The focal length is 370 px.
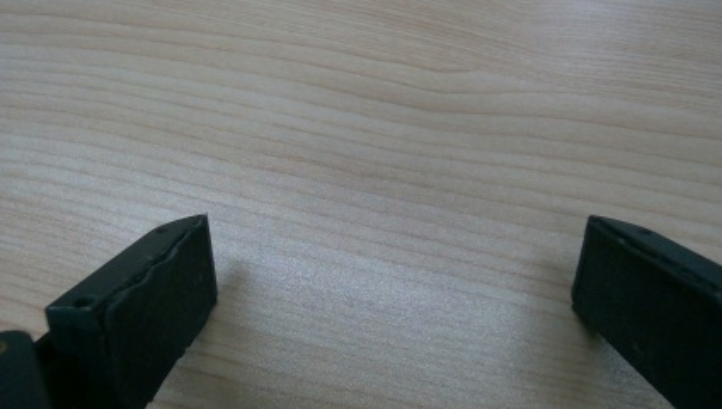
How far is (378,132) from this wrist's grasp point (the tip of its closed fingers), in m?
0.03

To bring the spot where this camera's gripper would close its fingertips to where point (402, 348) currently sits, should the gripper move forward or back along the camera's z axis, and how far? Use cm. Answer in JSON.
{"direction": "back", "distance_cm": 2.2}

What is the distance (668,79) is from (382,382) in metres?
0.14

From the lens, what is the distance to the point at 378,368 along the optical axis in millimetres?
88

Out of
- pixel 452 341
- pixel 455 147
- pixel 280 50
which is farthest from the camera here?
pixel 280 50

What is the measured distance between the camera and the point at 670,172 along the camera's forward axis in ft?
0.37

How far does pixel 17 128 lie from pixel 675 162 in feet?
0.69

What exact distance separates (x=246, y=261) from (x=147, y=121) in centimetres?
6.2

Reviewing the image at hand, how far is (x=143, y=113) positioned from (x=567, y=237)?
0.453 feet

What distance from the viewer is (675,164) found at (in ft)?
0.38

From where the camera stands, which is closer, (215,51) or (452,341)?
(452,341)

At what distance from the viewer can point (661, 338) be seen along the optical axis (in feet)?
0.21

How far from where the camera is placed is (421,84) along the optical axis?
12.9 cm

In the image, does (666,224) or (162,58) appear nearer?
(666,224)

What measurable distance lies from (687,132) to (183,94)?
0.17 m

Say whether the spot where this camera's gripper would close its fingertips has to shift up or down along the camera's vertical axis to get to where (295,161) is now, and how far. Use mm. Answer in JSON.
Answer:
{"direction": "up", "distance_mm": 20}

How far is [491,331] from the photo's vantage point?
0.09m

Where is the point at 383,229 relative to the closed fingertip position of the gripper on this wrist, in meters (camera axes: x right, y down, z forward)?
(-0.002, 0.000, -0.008)

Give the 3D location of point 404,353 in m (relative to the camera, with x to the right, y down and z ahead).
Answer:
(0.011, 0.036, 0.090)

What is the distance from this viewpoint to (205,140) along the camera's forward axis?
0.12m

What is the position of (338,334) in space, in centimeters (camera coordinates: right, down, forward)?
(-0.6, 3.2, 9.2)

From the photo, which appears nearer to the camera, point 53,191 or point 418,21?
point 53,191

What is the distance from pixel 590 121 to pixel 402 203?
0.07 metres

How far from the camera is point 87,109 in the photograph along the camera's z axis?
0.12 meters

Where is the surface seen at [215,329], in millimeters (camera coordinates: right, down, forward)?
(-36, 31, 92)

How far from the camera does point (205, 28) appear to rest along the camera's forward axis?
142 mm

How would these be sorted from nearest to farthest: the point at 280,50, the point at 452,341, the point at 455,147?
the point at 452,341
the point at 455,147
the point at 280,50
